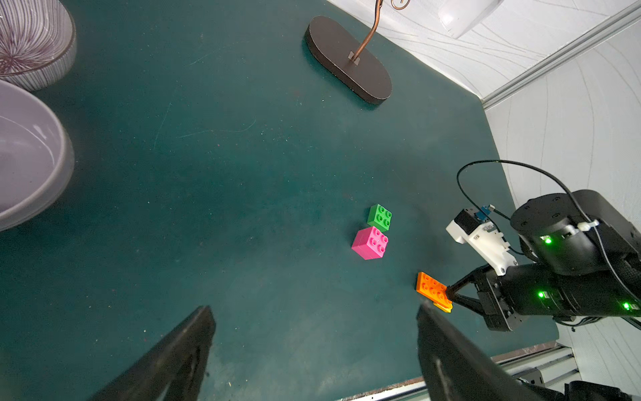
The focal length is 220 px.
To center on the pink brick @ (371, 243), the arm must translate right.
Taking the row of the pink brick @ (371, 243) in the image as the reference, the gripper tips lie below it.
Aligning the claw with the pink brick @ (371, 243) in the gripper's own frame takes 8 cm to the right and 11 cm down.
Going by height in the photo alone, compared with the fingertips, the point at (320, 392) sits lower.
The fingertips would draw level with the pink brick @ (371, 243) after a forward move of 19 cm.
